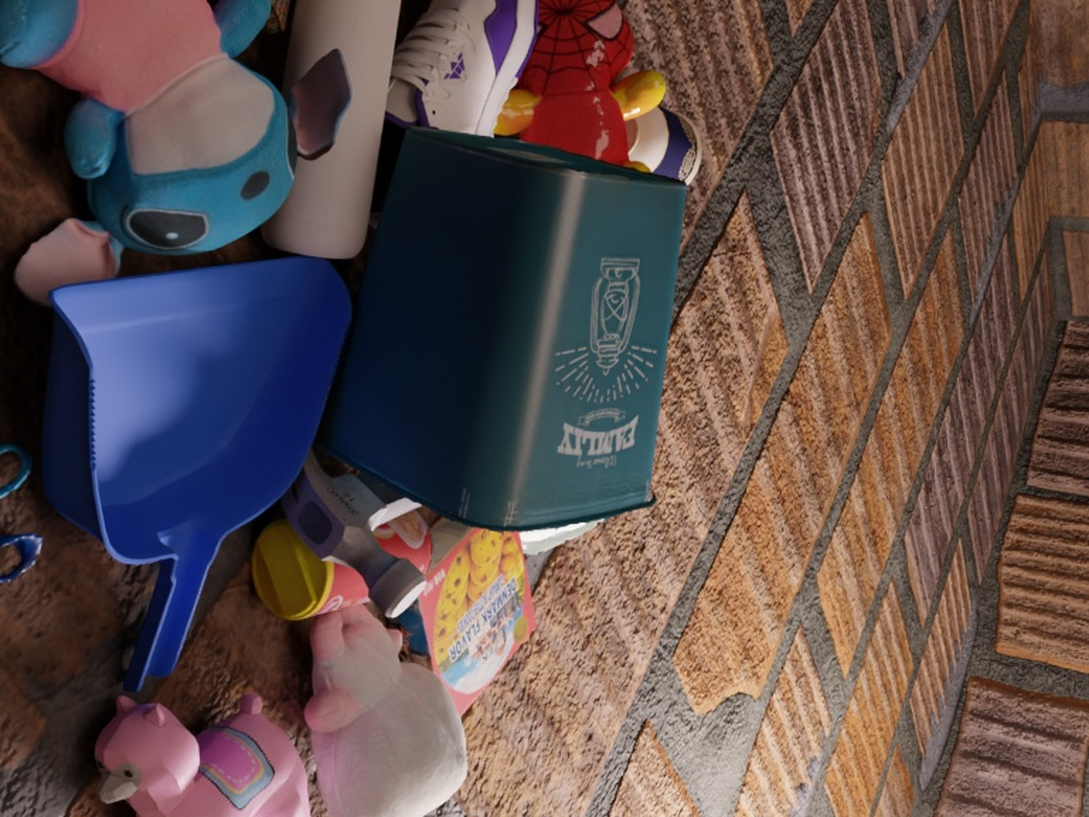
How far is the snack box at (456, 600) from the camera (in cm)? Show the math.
Opposite edges: (458, 523), (460, 713)
True size: about 15.5 cm
Apparent size = sqrt((460 - 458)^2 + (713 - 523)^2) = 190 px
Focal length: about 1300 px
Distance from the camera = focal length * true size / apparent size = 1300 * 15.5 / 190 = 106.1 cm
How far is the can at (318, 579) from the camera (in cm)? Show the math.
Opposite edges: (266, 525), (375, 603)
True size: about 9.3 cm
Apparent size = sqrt((375 - 266)^2 + (603 - 525)^2) = 134 px
Distance from the camera = focal length * true size / apparent size = 1300 * 9.3 / 134 = 90.2 cm
